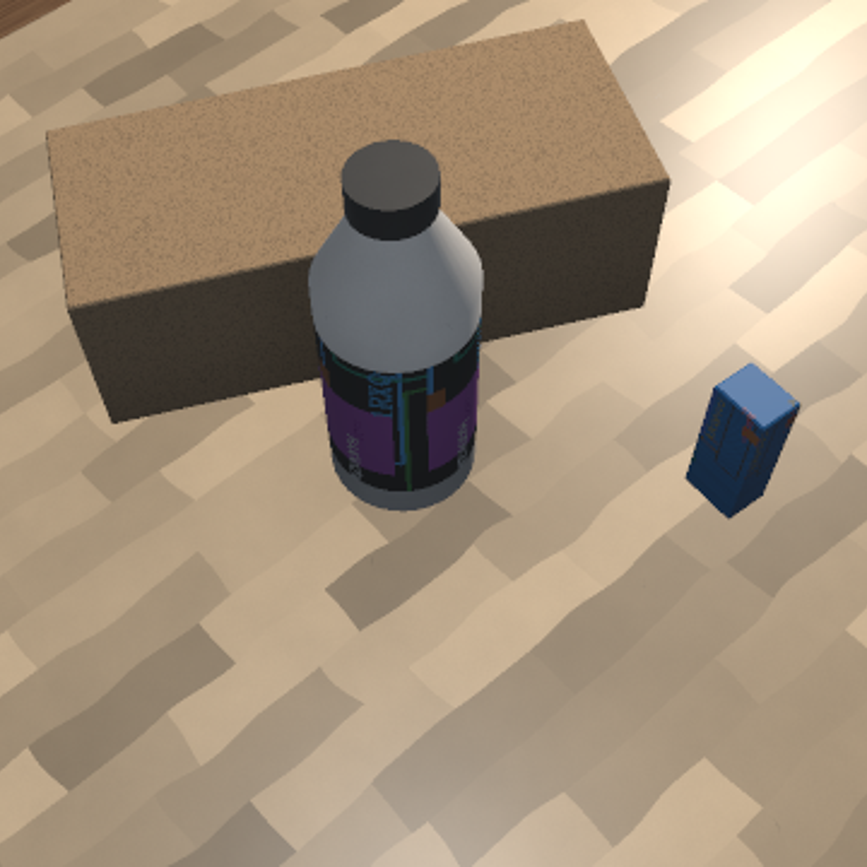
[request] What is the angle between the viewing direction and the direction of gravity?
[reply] about 34°
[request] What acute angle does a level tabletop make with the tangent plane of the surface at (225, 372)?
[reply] about 90°
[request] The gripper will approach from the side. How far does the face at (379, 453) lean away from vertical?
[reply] about 0°
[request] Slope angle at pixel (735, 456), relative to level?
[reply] about 90°
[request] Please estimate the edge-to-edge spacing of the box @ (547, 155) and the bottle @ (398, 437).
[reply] about 0.014 m
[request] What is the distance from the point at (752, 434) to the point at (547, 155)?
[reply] about 0.135 m
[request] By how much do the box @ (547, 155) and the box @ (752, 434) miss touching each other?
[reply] about 0.079 m
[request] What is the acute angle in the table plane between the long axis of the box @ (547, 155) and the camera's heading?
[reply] about 75°
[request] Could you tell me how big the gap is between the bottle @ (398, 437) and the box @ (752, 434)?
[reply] about 0.081 m
